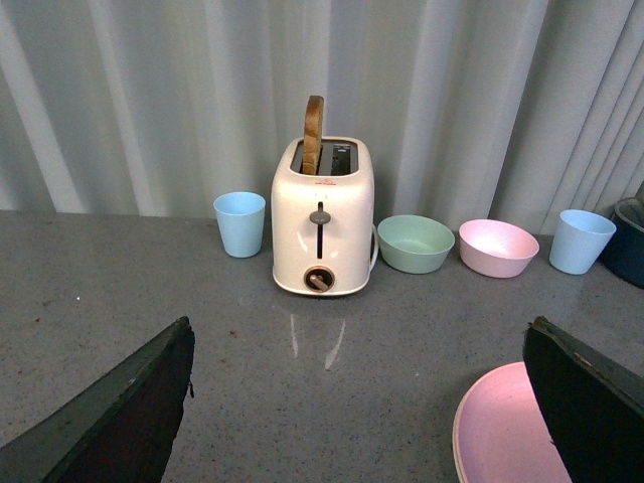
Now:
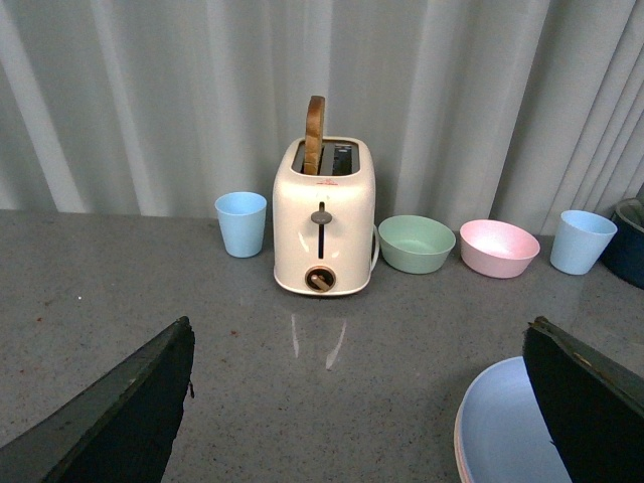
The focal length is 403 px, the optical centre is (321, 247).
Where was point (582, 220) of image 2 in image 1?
[581, 220]
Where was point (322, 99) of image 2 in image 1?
[321, 98]
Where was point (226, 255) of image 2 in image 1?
[225, 255]
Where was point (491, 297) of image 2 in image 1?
[490, 297]
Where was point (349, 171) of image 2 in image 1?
[348, 171]
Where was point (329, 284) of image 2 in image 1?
[328, 284]
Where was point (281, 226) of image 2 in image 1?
[279, 226]
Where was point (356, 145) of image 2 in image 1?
[355, 145]
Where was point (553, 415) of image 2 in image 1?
on the gripper
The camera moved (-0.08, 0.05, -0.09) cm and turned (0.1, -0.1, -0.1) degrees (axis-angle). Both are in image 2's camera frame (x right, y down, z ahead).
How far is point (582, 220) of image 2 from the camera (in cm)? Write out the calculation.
Match in image 1: (581, 220)
Lens distortion: small
Corrected for the turn = (581, 220) rotated by (-0.1, 0.1, 0.1) degrees = (582, 221)
Disparity in y = 221 - 220 = 1 px, too small to triangulate
Depth ≈ 63.6 cm
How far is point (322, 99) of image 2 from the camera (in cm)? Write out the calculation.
Match in image 1: (321, 98)
Lens distortion: small
Corrected for the turn = (321, 98) rotated by (-0.1, 0.1, 0.1) degrees = (322, 99)
Disparity in x = 322 - 322 = 0 px, too small to triangulate
Depth ≈ 54.2 cm
